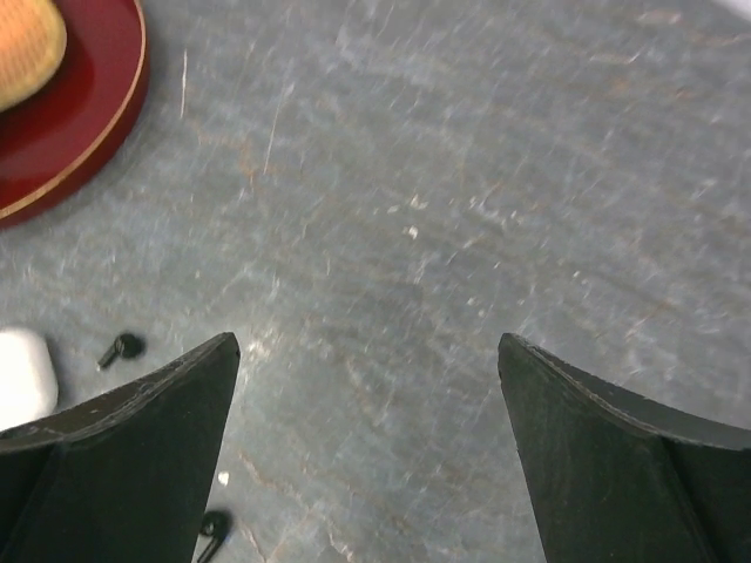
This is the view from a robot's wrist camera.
From the jaws, how far left or right is the red plate at (59,135)? Give it in millimetres. 246 mm left.
What is the forward (approach-axis) distance from the jaw tips to the red plate at (59,135)? Give it in millimetres. 244 mm.
